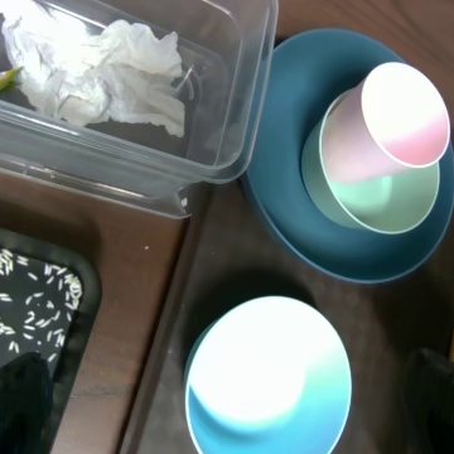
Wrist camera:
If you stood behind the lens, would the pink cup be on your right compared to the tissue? yes
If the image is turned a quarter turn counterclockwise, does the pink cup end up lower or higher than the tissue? higher
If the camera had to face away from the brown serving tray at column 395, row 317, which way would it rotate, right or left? left
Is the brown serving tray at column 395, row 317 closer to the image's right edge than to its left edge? yes
